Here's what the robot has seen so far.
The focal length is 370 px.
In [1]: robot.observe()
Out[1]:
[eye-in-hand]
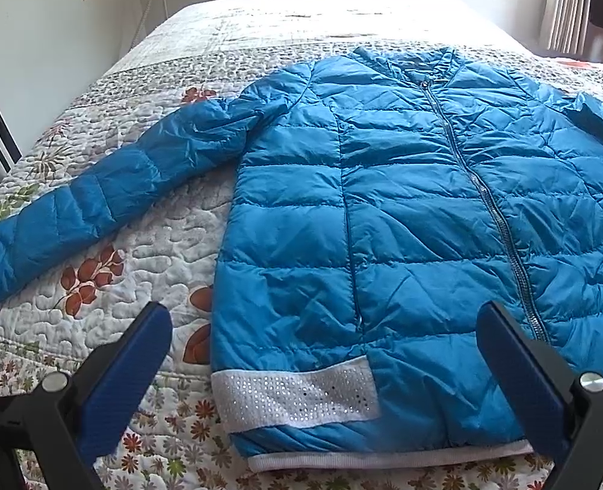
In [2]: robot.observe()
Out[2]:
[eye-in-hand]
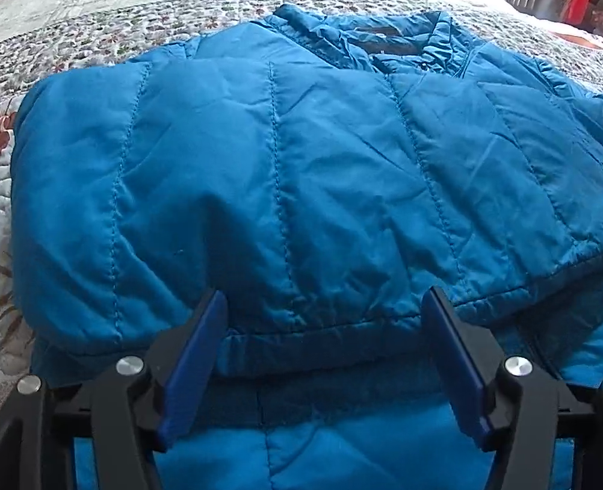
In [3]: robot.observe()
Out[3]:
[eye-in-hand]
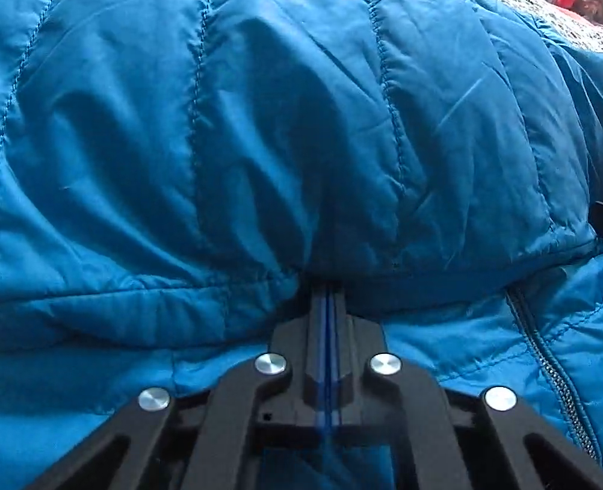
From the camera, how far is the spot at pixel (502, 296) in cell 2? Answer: Approximately 13.5 cm.
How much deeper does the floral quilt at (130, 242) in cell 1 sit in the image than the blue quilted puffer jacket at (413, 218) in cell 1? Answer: Approximately 5.0 cm.
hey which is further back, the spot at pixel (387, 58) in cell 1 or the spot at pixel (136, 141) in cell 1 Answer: The spot at pixel (387, 58) in cell 1.
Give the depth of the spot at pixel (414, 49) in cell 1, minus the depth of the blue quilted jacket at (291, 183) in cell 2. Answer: 48.6 cm.
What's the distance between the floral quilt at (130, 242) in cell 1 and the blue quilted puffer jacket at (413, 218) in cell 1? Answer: Approximately 26.6 cm.
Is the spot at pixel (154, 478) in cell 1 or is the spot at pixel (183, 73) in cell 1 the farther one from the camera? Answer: The spot at pixel (183, 73) in cell 1.
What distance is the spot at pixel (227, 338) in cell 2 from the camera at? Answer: Approximately 12.3 cm.
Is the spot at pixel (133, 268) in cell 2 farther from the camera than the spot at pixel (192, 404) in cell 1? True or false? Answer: False.
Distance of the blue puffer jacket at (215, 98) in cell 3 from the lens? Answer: Approximately 9.6 cm.
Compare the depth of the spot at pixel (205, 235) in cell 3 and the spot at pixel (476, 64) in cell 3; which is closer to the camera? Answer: The spot at pixel (205, 235) in cell 3.
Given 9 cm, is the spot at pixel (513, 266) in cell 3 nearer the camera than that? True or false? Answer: False.
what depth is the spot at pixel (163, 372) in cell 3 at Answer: Approximately 9.3 cm.
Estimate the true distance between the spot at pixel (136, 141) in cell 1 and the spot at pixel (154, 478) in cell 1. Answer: Approximately 39.0 cm.
